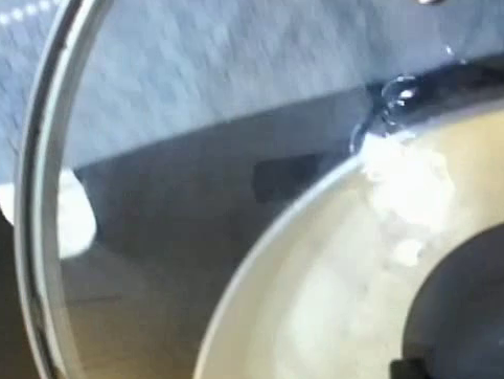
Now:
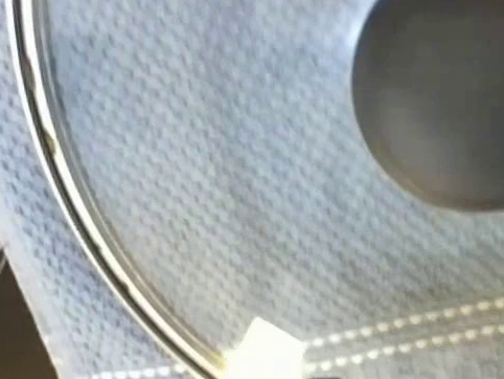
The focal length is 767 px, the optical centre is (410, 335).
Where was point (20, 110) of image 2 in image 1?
out of view
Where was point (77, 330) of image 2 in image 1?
out of view
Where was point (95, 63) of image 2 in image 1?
out of view
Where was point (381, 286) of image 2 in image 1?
out of view
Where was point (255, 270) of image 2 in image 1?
out of view
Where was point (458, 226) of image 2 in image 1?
out of view
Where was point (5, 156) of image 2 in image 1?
out of view
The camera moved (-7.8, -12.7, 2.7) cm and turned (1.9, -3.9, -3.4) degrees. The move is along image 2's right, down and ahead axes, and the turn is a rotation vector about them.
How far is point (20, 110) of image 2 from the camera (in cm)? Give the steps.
Same point in image 1: out of view, so can't triangulate
Depth ≈ 23.5 cm
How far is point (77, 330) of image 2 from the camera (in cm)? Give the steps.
Same point in image 1: out of view, so can't triangulate
Depth ≈ 26.4 cm
